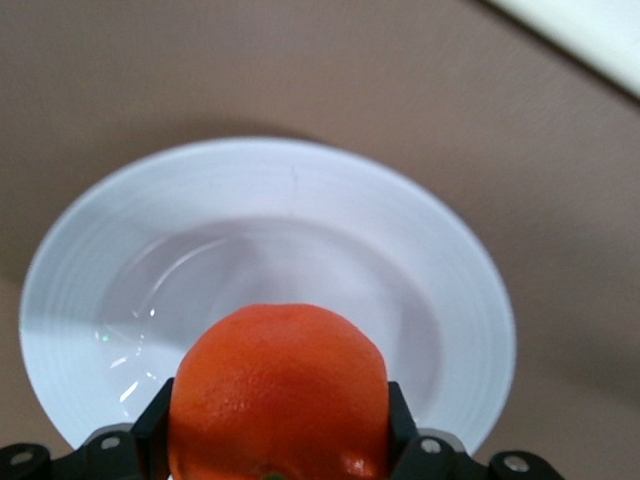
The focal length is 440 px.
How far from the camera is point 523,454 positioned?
10.6 cm

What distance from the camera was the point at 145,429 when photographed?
0.119 metres

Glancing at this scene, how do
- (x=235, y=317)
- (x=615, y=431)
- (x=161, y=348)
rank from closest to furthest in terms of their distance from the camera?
1. (x=235, y=317)
2. (x=161, y=348)
3. (x=615, y=431)

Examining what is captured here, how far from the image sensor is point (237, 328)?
0.438 feet

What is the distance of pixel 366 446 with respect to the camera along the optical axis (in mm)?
119

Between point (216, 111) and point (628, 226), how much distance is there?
0.618 feet

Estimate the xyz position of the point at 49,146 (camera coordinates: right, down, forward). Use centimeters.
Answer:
(-11.7, -4.0, 18.6)

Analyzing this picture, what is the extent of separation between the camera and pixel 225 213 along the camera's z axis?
0.596 ft

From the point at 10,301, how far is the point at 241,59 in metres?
0.169

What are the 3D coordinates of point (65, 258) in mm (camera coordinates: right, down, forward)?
(-105, 8, 178)

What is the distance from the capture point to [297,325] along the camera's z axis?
0.133 metres

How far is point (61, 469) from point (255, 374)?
0.053 m

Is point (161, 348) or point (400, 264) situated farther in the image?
point (161, 348)

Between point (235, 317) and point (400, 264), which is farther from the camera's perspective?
point (400, 264)

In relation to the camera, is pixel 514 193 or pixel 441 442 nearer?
pixel 441 442

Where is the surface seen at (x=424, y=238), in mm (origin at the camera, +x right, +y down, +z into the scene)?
(43, -1, 182)

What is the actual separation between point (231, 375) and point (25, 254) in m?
0.148

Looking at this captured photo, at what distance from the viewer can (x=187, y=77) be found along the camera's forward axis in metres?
0.174

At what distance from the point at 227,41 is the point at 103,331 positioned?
0.138m

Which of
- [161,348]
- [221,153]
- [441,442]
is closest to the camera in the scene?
[441,442]

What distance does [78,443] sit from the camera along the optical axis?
0.697ft

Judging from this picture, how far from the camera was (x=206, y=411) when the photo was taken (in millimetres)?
120

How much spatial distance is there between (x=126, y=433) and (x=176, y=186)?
0.090 metres
